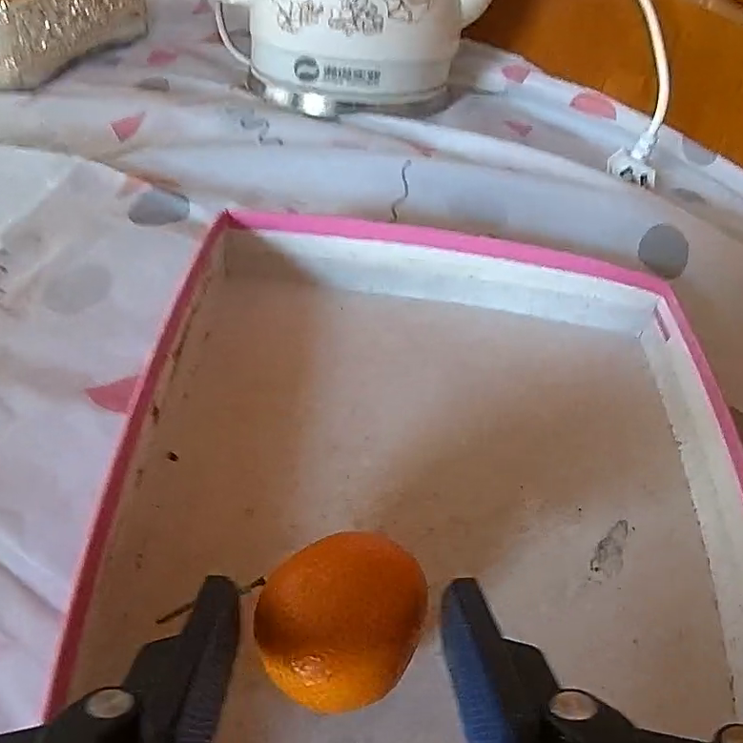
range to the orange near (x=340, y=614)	105 millimetres
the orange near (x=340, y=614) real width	32 millimetres
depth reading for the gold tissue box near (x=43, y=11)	328 millimetres
